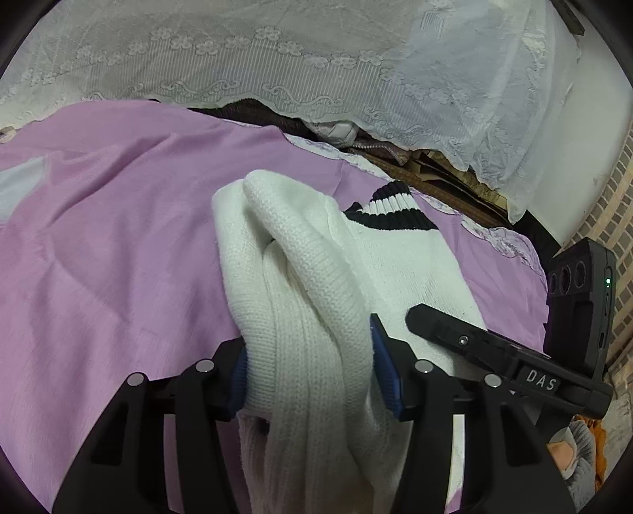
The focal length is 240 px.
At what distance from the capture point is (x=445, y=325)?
116 mm

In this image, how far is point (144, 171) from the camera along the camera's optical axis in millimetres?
201

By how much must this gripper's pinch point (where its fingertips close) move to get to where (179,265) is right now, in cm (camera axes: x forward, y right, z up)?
(3.3, -10.2, 3.0)

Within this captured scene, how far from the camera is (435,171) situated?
0.566 metres

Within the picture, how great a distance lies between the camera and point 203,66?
34.4cm

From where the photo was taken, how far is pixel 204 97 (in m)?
0.397

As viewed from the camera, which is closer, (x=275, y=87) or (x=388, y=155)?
(x=275, y=87)

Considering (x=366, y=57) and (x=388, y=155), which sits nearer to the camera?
(x=366, y=57)

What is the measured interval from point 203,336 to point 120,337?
0.057 m

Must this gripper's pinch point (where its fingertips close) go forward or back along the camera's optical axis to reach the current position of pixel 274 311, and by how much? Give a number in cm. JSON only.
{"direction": "back", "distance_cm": 3.3}

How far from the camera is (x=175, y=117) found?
0.295m

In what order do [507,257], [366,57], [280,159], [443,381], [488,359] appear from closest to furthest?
[443,381] → [488,359] → [280,159] → [366,57] → [507,257]

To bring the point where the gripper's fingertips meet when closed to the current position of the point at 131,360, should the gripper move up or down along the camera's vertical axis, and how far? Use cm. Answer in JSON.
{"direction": "down", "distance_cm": 2.5}

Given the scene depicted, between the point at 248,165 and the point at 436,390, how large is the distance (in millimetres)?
311

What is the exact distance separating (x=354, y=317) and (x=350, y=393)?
3.2 cm

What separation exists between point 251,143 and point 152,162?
0.156m

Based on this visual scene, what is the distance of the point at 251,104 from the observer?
0.434 m

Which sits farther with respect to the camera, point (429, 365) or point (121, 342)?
point (121, 342)

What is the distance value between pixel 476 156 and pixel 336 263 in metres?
0.640

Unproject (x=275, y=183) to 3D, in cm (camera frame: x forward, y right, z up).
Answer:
(11.6, -1.9, 3.7)

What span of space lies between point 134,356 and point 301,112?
1.708ft

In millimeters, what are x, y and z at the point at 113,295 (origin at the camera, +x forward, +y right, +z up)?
(120, -134, -25)

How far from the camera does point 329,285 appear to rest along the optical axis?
0.098m

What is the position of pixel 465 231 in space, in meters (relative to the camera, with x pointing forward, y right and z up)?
(0.403, 0.292, 0.053)

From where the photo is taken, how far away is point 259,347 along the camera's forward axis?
0.089 m

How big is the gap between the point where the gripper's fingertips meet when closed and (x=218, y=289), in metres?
0.078

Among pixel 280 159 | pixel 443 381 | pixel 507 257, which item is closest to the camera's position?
pixel 443 381
